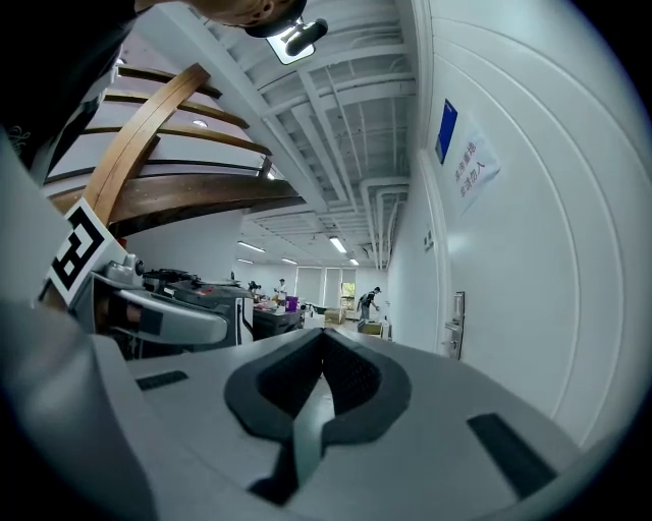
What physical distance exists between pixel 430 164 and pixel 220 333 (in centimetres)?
112.2

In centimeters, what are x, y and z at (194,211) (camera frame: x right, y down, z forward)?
(-165.1, -55.2, 155.2)

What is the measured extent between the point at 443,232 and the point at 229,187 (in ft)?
4.596

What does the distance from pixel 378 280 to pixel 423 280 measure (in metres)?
3.433

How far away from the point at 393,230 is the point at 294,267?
306.0 centimetres

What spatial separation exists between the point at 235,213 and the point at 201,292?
209.1cm

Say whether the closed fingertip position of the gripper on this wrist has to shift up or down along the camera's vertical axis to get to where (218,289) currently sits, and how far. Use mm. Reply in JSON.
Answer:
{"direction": "down", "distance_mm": 193}

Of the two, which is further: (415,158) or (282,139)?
(282,139)

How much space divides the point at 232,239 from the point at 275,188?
153.0 centimetres

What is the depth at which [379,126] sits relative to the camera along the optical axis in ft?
3.658

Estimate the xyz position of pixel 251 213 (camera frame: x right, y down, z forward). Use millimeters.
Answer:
(-1337, -756, 2578)

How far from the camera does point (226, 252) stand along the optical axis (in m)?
2.360

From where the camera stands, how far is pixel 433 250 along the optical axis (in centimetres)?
81.3

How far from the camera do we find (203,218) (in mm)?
1890

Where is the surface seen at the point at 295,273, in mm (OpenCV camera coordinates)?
(-883, 568, 4616)

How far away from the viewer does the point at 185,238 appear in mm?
1679

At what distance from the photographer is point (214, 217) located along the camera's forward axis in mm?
2075

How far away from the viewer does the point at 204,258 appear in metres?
1.971

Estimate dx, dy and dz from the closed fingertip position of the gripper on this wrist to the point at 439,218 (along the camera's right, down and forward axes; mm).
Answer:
(599, -241, 565)

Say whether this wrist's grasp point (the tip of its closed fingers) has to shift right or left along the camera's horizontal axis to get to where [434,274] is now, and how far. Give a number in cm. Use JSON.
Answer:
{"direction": "right", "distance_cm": 64.8}

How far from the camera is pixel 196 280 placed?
0.954 m

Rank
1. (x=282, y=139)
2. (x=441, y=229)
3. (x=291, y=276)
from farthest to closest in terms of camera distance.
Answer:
1. (x=291, y=276)
2. (x=282, y=139)
3. (x=441, y=229)

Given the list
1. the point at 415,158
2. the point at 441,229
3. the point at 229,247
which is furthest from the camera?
the point at 229,247

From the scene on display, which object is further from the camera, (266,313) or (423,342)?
(266,313)

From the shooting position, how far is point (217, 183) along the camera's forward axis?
35.10 inches

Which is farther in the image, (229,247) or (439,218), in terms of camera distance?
(229,247)

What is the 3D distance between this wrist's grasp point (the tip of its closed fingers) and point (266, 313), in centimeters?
152.7
